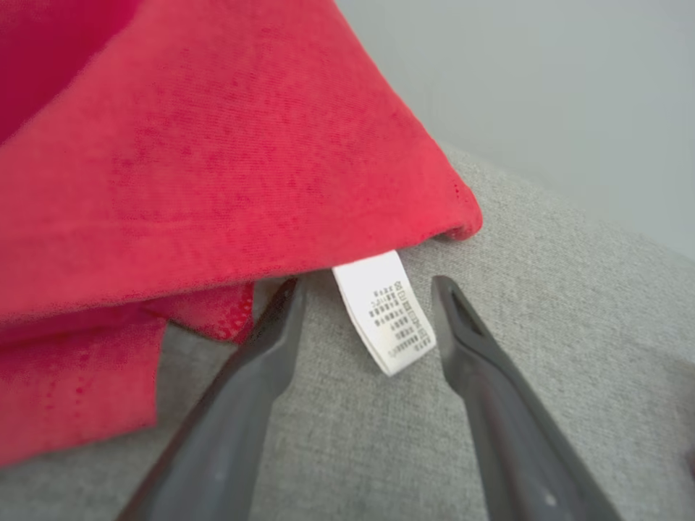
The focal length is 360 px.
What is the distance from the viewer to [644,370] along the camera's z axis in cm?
15.3

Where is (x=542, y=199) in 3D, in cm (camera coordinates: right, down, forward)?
(11.7, -3.7, 21.2)

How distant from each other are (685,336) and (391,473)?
18.6 centimetres

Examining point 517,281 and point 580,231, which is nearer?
point 517,281

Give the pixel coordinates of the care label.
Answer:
(384,311)

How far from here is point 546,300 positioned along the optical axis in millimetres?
159

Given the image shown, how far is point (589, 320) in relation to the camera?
160 millimetres

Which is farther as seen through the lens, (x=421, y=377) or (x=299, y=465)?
(x=421, y=377)

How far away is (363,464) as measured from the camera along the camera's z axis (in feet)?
0.317

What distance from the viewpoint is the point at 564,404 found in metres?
0.130

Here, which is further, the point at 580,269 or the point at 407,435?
the point at 580,269

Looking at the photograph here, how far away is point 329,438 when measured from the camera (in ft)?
0.320

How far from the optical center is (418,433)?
0.349 ft

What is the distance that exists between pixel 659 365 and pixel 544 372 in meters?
0.074

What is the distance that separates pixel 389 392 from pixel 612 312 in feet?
0.434

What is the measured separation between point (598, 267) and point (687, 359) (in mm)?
60

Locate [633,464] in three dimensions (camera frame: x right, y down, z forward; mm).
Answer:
(105, 75, 125)

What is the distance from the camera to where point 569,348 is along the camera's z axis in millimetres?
147
